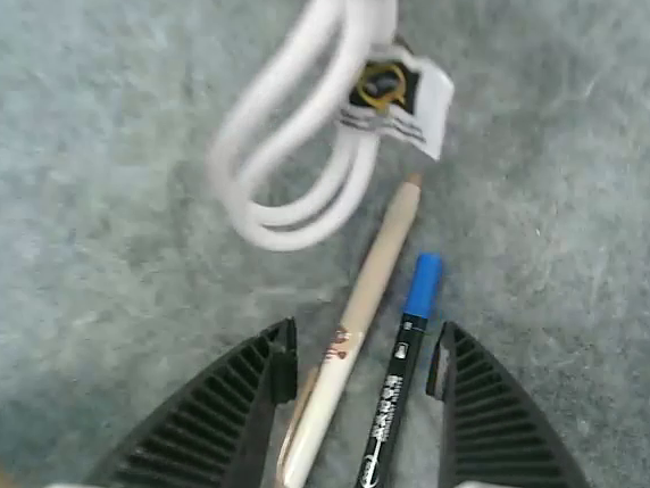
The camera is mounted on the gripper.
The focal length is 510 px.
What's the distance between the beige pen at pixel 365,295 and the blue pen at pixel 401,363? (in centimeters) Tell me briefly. Roughly 2.9 centimeters in a straight line.
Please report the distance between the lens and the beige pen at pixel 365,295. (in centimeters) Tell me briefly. Looks like 20.0 centimeters.
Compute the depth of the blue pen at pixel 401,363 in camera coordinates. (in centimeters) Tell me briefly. Close to 19.4 centimeters.
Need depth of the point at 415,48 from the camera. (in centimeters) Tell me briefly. Roughly 23.1 centimeters from the viewpoint.
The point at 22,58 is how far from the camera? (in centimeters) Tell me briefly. It's 26.7 centimeters away.
